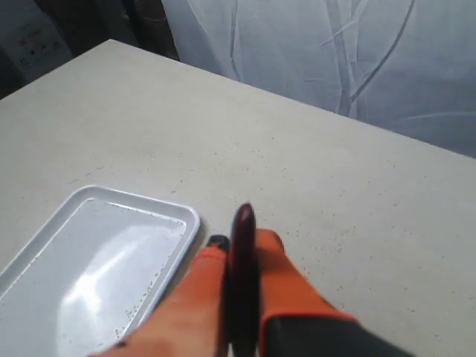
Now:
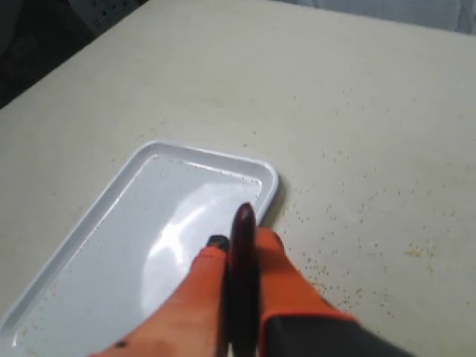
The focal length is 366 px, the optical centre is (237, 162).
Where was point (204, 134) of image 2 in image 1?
[137, 180]
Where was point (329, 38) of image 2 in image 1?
[243, 107]
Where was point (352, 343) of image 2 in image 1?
on the gripper
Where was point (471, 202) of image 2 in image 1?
[336, 240]
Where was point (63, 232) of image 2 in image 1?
out of view
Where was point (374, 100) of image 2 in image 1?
[275, 161]
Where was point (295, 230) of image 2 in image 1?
hidden
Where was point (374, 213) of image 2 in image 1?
hidden
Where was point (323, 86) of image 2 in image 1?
[237, 146]
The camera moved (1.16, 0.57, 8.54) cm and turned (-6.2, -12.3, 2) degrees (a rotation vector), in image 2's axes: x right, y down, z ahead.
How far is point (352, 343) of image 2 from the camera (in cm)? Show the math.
Match in image 1: it moves with the camera, so can't triangulate
Depth by eye ≈ 6.0 cm
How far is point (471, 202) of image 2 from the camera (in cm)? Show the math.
Match in image 1: (336, 240)
Lens distortion: small
With the camera's turn undone = (336, 240) rotated by (6.2, 12.3, -2) degrees = (427, 199)
Parallax in x = 427 − 471 = -44 px
Pixels from centre = 427 − 237 = 190 px
Depth = (focal length × move right − pixels from centre × move ahead) ÷ parallax = (366 × 1.16 − 190 × 8.54) ÷ (-44) = (424.56 − 1622.6) ÷ (-44) = -1198.04 ÷ (-44) = 27.2 cm
